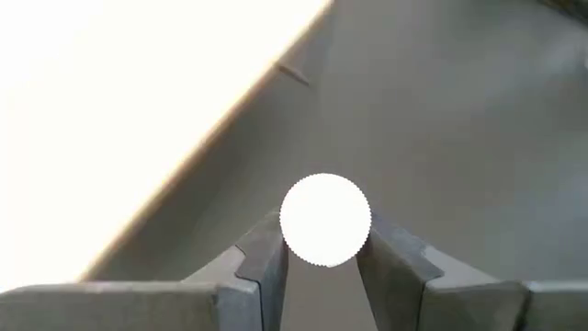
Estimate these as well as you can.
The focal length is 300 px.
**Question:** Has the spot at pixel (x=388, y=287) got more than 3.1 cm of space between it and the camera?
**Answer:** Yes

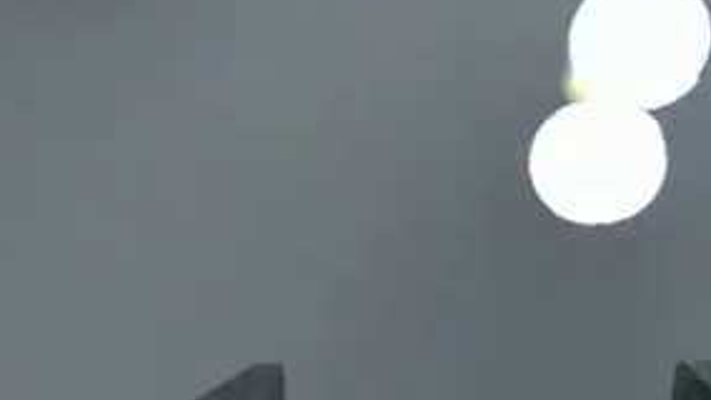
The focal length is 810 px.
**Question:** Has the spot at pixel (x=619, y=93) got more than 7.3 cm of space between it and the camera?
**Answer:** Yes

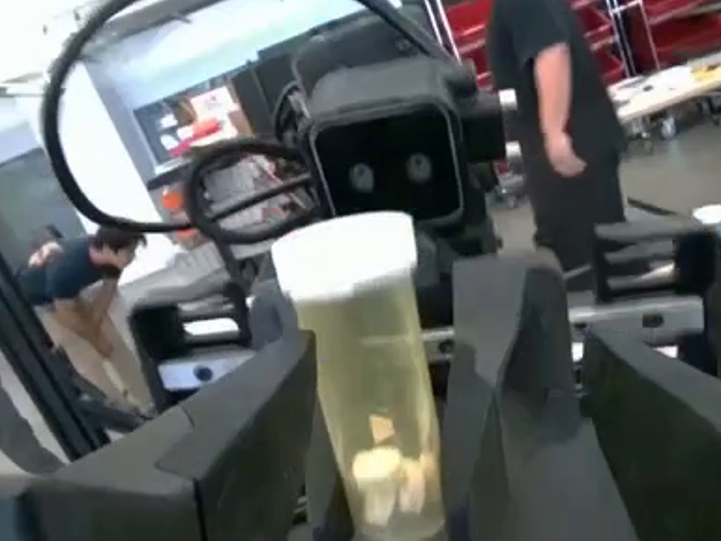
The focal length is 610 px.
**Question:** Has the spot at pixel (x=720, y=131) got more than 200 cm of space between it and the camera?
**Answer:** Yes

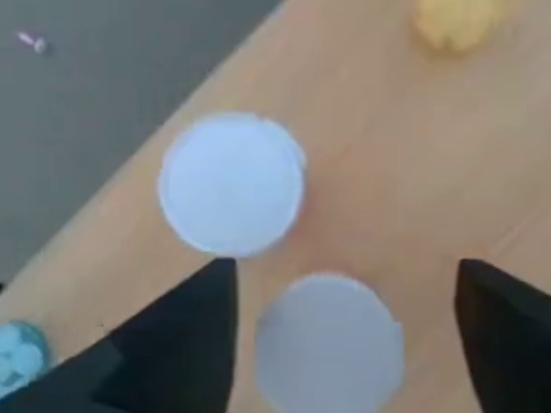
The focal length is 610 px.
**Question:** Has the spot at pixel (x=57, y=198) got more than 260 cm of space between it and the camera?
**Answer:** No

